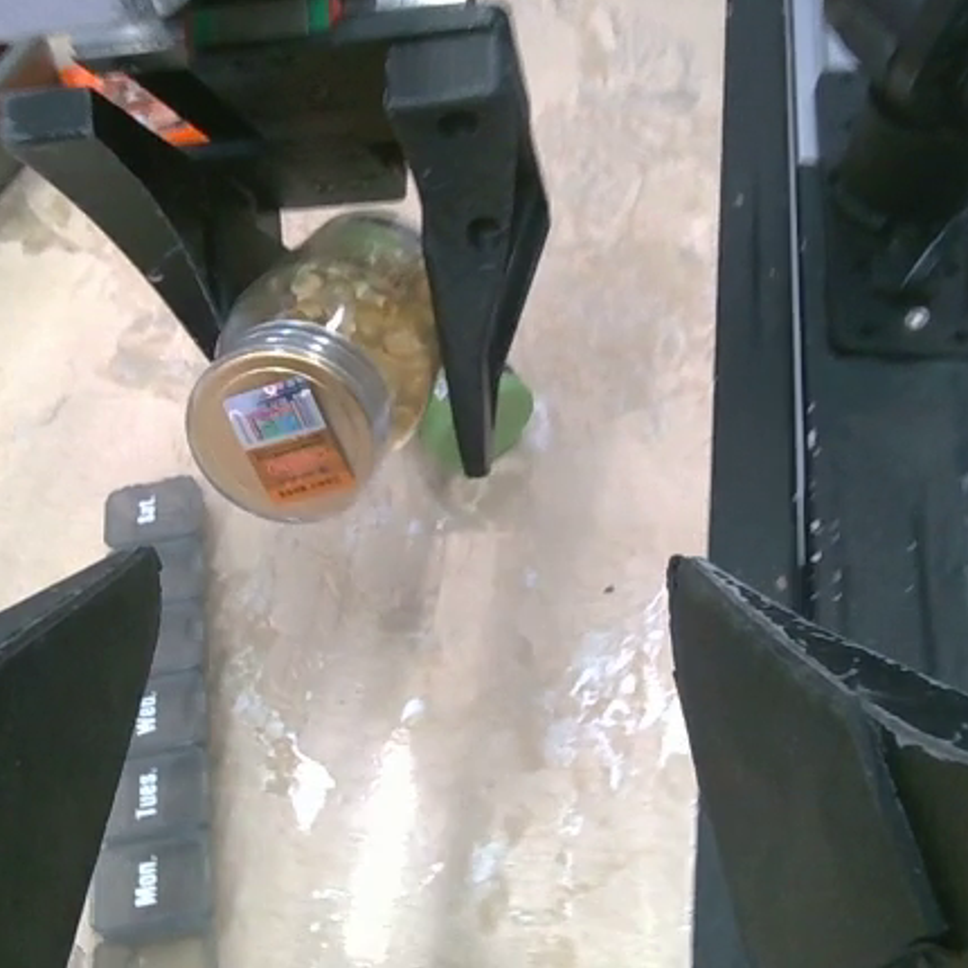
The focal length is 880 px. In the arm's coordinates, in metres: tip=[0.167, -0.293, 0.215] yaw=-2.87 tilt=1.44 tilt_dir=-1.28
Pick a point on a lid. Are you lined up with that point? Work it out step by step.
Lid: pixel (289, 413)
Spot straight below the gripper: (504, 816)
Offset right in the image: about -0.024 m
Offset up in the image: about 0.036 m
Image right, in the arm's axes = (cos(yaw), sin(yaw)) = (cos(-2.87), sin(-2.87)) = (-0.963, -0.268)
Image up, in the arm's axes = (-sin(yaw), cos(yaw)) = (0.268, -0.963)
Move = offset right * image right + offset up * image up = -0.024 * (-0.963, -0.268) + 0.036 * (0.268, -0.963) = (0.033, -0.028) m
Goal = tip + move = (0.167, -0.293) + (0.033, -0.028) = (0.200, -0.321) m
Length of the move = sqrt(0.033^2 + (-0.028)^2) = 0.043 m
Lined up (within 0.02 m)? 0.043 >= 0.02, so no
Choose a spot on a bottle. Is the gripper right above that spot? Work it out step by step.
Bottle: pixel (318, 379)
Spot straight below the gripper: (504, 816)
Offset right in the image: about -0.019 m
Offset up in the image: about 0.041 m
Image right, in the arm's axes = (cos(yaw), sin(yaw)) = (cos(-2.87), sin(-2.87)) = (-0.963, -0.268)
Image up, in the arm's axes = (-sin(yaw), cos(yaw)) = (0.268, -0.963)
Move = offset right * image right + offset up * image up = -0.019 * (-0.963, -0.268) + 0.041 * (0.268, -0.963) = (0.029, -0.034) m
Goal = tip + move = (0.167, -0.293) + (0.029, -0.034) = (0.196, -0.327) m
Length of the move = sqrt(0.029^2 + (-0.034)^2) = 0.045 m
Lined up (within 0.02 m)? 0.045 >= 0.02, so no
